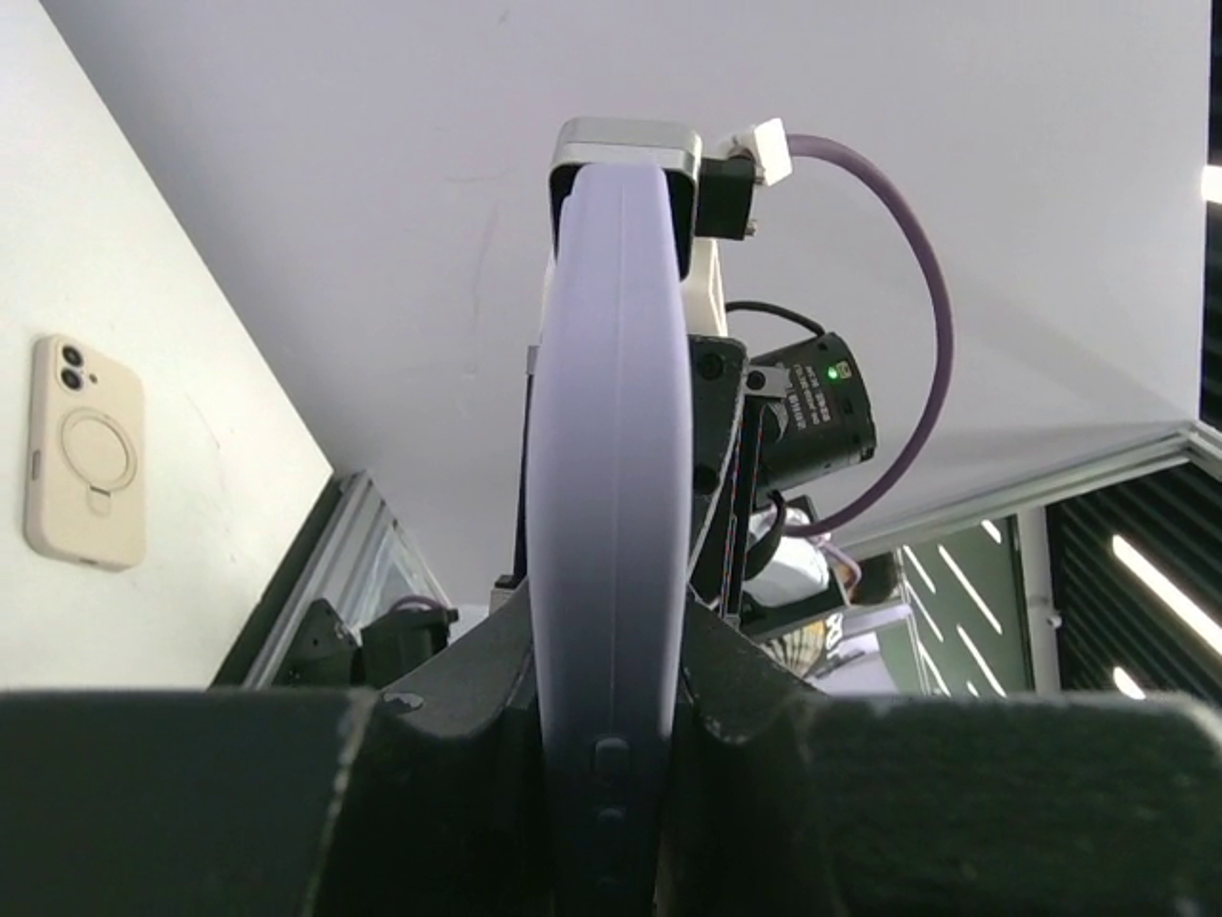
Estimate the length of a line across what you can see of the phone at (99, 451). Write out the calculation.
Real size ≈ 7.4 cm
Edge pixels: (29, 451), (142, 451)
Size in pixels = 142 − 29 = 113 px
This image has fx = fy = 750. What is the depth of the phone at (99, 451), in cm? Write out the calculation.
Depth = focal length × real size ÷ size in pixels = 750 × 7.4 ÷ 113 = 49.1 cm
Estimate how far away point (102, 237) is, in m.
0.556
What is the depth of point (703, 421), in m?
0.212
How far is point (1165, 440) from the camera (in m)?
0.864
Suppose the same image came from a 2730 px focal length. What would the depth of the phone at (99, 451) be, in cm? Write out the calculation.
Depth = focal length × real size ÷ size in pixels = 2730 × 7.4 ÷ 113 = 178.8 cm
